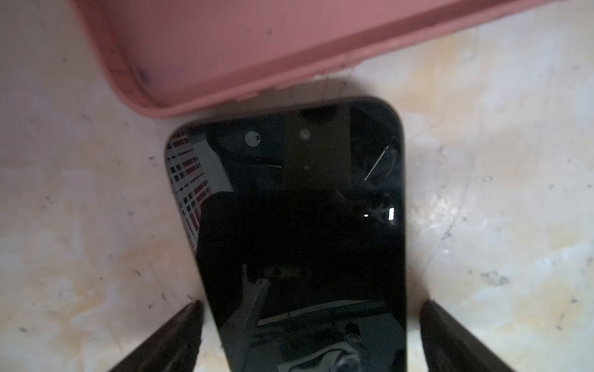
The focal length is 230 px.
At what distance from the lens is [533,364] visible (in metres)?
0.099

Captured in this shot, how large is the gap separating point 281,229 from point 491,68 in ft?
0.265

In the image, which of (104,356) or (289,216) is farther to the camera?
(104,356)

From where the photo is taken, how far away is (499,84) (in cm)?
6.9

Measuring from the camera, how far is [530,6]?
6.2 cm

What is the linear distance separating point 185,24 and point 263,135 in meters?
0.037

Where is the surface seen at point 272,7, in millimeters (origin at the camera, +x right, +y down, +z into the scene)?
(-7, -47, 67)

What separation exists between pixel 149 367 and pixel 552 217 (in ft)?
0.456

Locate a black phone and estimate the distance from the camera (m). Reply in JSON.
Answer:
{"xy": [298, 230], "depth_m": 0.080}

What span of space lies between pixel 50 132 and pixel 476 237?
0.494ft

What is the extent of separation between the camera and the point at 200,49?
71 millimetres

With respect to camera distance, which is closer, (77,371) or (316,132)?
(316,132)

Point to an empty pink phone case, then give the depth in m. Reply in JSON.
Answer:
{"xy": [243, 31], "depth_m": 0.069}

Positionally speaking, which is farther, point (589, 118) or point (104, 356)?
point (104, 356)

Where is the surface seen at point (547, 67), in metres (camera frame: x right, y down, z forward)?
(0.076, -0.034, 0.066)

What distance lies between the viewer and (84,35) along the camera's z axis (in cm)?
7.2

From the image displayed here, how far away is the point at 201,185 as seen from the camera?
0.265 feet

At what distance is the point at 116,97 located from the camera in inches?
3.03

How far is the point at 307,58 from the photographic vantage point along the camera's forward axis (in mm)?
70
